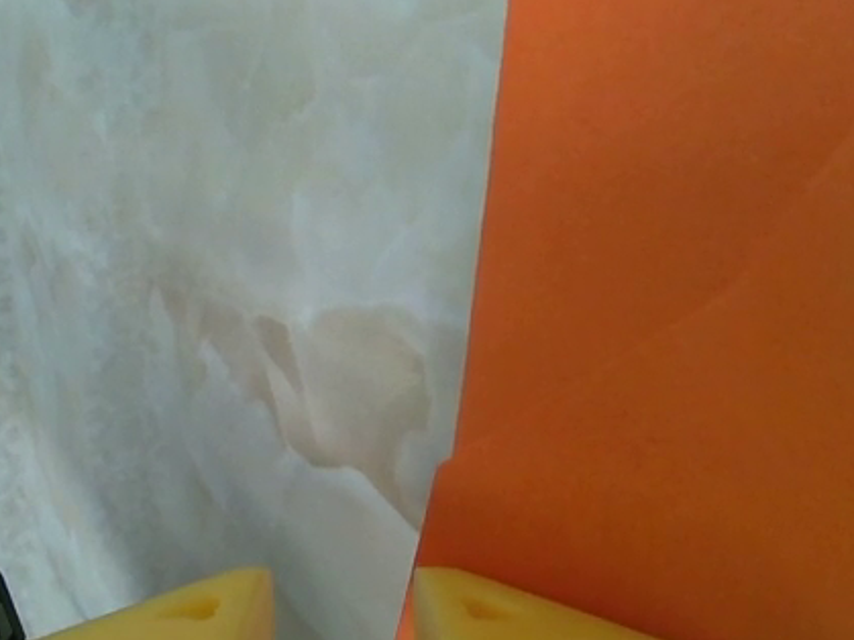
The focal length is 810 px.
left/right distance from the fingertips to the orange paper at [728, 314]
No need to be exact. From here, 3 cm to the right.
